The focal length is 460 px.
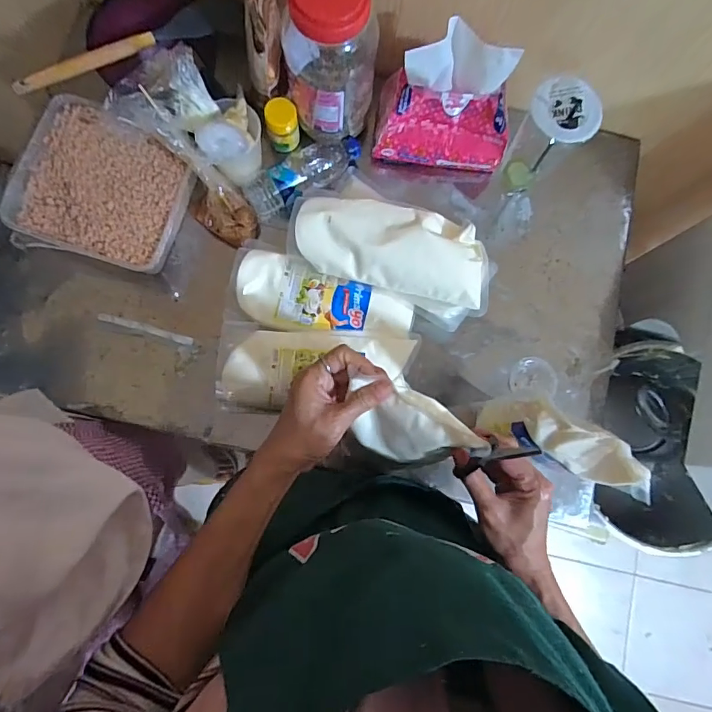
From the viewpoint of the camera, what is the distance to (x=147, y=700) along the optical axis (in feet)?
0.962

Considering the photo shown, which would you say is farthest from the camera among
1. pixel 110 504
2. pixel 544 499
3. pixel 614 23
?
pixel 614 23

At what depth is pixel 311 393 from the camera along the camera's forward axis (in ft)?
1.284

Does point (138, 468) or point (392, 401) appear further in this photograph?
point (138, 468)

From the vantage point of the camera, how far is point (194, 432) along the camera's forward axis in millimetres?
625

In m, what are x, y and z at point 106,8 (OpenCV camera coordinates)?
(-0.333, -0.464, 0.618)

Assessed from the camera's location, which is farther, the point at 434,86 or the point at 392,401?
the point at 434,86

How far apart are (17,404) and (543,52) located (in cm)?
78.8

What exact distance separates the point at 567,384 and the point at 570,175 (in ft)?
1.039

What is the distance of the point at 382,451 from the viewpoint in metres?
0.459

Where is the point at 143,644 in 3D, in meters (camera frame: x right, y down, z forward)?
(-0.144, 0.196, 0.311)

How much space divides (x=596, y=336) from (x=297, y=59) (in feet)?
1.796

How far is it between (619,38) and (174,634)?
2.569 feet

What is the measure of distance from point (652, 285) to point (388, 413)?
736mm

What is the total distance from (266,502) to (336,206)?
1.229ft

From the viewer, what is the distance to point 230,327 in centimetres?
59.9

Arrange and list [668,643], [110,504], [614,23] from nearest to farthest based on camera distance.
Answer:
[110,504]
[614,23]
[668,643]

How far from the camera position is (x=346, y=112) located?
630 millimetres

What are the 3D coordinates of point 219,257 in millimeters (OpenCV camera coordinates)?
(-203, -146, 688)

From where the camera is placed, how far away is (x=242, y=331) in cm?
60.4

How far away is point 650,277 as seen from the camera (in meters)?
0.886

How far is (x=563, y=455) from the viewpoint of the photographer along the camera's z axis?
450mm

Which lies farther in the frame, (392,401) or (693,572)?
(693,572)
